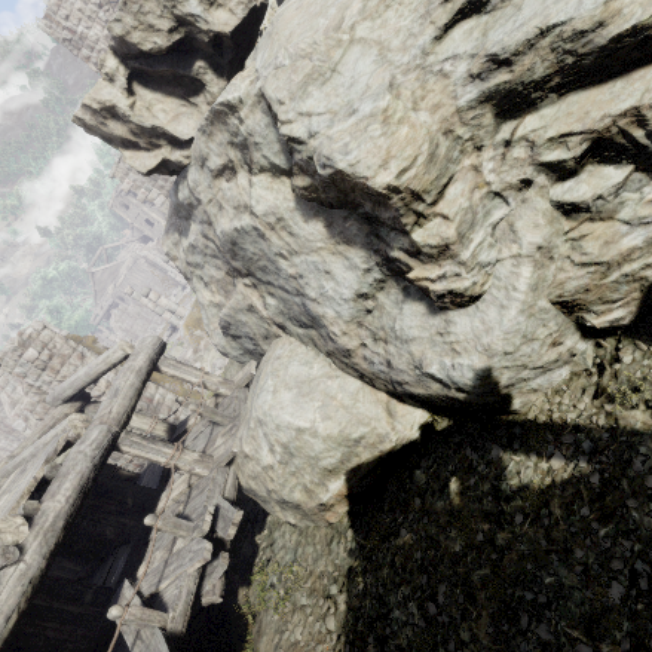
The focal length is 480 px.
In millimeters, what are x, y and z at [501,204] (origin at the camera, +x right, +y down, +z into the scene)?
(1997, -1381, 5204)

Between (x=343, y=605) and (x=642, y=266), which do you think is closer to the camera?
(x=642, y=266)

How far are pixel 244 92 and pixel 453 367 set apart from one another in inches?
185

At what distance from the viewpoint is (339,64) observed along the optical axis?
5.41m

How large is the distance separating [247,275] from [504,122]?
18.9ft

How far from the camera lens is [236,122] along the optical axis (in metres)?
6.90

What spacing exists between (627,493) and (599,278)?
227 centimetres

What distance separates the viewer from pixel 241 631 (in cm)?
925

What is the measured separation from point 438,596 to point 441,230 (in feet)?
14.9

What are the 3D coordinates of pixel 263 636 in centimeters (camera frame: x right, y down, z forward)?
(-107, 556, 870)

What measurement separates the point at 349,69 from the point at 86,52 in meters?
20.8

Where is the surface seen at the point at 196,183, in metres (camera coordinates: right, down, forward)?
(-2.30, -2.60, 8.87)

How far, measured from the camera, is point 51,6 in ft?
66.4

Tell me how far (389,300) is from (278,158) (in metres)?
2.58

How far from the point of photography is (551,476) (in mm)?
5426

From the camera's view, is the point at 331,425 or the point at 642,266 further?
the point at 331,425

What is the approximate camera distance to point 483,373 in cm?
571

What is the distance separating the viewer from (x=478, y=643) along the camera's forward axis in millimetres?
5213

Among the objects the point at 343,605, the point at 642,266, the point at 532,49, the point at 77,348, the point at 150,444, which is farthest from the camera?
the point at 77,348

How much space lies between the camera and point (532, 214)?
504 cm

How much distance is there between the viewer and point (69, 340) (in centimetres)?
1635

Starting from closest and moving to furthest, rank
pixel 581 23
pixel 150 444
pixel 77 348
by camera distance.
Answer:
pixel 581 23
pixel 150 444
pixel 77 348

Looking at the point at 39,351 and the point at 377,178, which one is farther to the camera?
the point at 39,351
